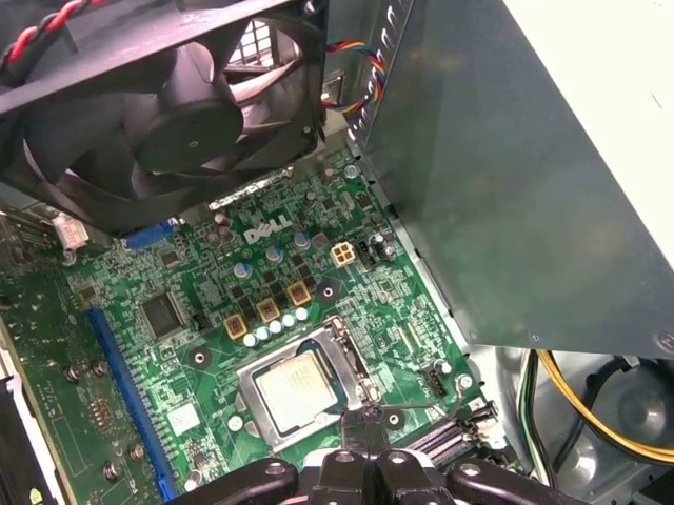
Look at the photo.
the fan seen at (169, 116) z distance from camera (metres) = 0.120
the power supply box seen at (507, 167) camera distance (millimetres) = 132
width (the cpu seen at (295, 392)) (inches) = 1.3
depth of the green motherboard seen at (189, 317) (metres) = 0.219
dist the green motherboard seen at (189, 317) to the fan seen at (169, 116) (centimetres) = 12.6
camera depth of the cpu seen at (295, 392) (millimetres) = 211
